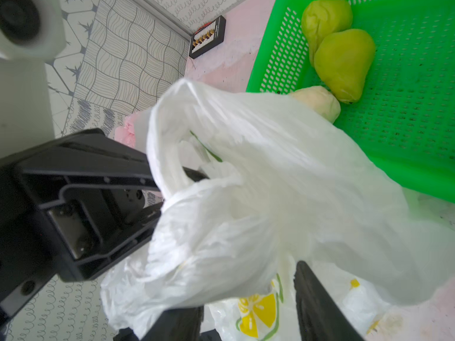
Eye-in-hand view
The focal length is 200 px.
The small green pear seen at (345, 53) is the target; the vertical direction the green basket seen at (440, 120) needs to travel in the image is up.
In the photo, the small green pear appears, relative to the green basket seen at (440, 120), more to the left.
